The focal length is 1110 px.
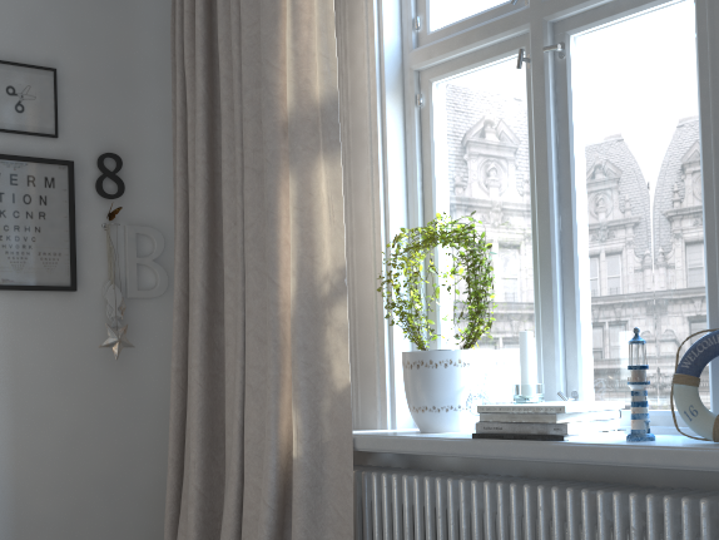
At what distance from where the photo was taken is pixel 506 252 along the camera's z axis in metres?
2.88

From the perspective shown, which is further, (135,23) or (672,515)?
(135,23)

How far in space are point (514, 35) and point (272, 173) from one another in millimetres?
740

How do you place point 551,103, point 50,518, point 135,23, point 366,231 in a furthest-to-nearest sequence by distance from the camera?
point 135,23
point 50,518
point 366,231
point 551,103

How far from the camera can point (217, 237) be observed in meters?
3.40

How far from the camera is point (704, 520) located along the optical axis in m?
2.03

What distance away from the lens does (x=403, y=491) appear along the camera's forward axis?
2762mm

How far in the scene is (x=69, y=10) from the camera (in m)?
3.70

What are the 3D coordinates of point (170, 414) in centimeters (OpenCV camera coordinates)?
(-57, 44, 342)

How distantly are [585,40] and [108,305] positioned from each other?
5.83 ft

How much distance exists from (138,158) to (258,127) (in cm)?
75

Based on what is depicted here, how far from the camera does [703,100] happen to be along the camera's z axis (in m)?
2.23

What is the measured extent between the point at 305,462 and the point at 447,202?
2.66ft

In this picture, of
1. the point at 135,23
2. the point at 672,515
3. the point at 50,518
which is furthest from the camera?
the point at 135,23

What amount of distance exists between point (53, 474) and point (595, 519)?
1.90 meters

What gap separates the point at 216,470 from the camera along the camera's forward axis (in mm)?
3293

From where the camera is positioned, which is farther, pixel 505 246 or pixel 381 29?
pixel 381 29

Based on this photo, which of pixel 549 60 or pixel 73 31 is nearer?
pixel 549 60

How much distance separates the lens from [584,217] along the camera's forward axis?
2663 mm

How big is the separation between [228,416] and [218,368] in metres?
0.18

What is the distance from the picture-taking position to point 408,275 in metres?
3.11

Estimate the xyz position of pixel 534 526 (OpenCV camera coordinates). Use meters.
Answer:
(0.39, 0.57, 2.41)

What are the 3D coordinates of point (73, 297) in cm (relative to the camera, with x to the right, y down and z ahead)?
(-91, 9, 360)
